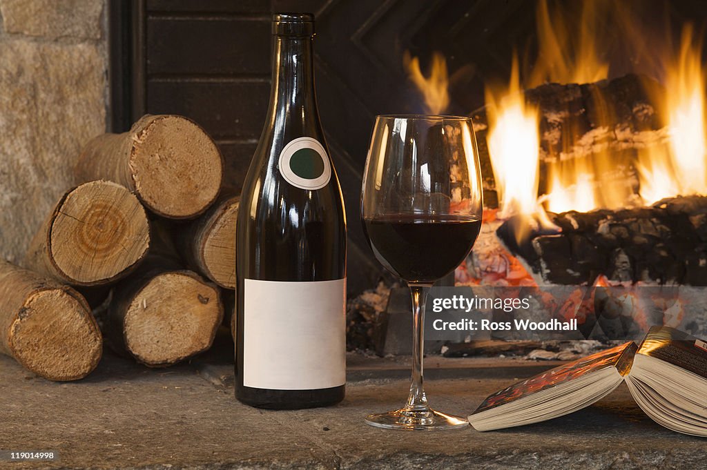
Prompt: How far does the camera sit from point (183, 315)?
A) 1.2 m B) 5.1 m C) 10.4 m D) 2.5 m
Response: A) 1.2 m

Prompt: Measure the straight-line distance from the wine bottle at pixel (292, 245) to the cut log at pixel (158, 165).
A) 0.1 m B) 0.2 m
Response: B) 0.2 m

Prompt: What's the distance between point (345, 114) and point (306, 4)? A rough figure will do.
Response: 0.1 m.

